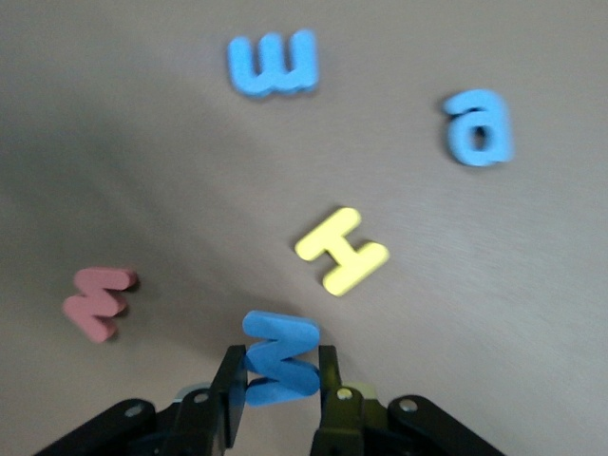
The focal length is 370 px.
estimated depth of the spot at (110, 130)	6.7 in.
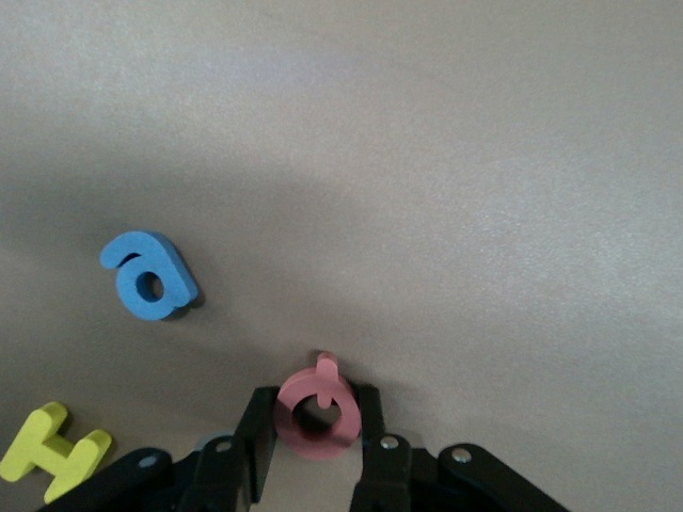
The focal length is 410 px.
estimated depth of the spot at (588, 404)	6.1 in.
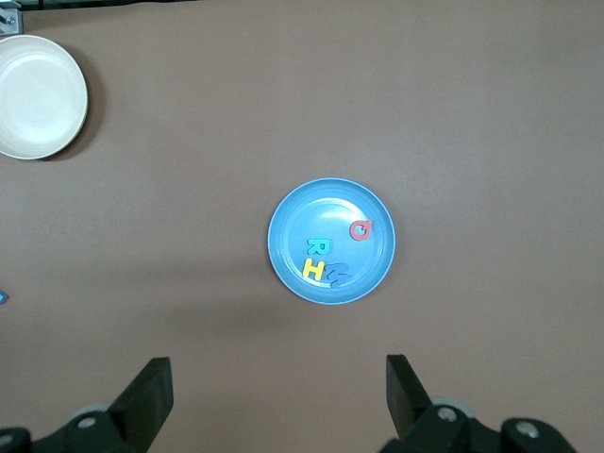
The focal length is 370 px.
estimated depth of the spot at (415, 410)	4.4 in.
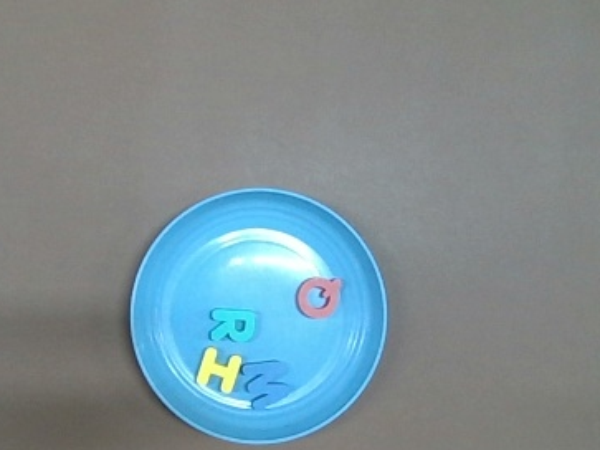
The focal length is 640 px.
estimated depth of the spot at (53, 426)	19.0 in.
